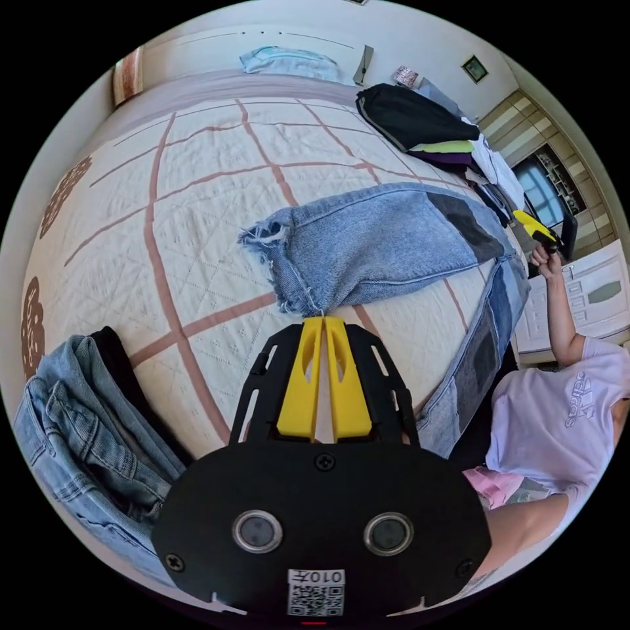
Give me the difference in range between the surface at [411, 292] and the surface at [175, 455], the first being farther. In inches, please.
Something like 5.1 inches.
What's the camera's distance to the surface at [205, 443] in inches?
The camera is 5.2 inches from the surface at [205, 443].
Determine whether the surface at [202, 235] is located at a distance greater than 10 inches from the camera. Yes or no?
No
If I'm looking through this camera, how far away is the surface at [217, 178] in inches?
Its depth is about 7.4 inches.
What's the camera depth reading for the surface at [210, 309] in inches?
Approximately 6.4 inches.
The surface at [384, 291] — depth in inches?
I'd estimate 8.8 inches.
